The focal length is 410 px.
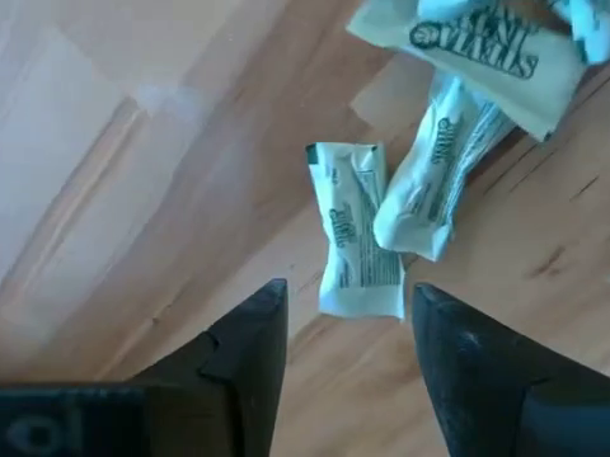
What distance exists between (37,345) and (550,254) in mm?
204

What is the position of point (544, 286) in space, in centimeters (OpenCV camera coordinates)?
(7.8, 1.9, 13.0)

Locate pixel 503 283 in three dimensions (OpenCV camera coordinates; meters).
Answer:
(0.065, 0.018, 0.132)

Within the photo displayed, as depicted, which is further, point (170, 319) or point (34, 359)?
point (34, 359)

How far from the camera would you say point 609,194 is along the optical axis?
11.8 cm

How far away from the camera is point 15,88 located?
142 millimetres

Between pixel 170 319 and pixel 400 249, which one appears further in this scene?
pixel 170 319

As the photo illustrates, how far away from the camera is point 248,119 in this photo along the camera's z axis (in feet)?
0.428

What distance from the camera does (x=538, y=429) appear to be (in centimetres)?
5.6

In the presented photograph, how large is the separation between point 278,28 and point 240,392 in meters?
0.101

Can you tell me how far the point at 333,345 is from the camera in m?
0.152

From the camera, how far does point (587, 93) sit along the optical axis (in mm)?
111

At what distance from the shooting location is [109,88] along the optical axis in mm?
135

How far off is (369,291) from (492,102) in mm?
69

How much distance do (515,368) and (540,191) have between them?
77 mm

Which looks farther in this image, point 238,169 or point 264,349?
point 238,169

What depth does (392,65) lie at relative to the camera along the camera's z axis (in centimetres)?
11.8

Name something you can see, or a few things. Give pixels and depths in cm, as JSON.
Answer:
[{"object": "table", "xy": [347, 368], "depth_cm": 15.4}]
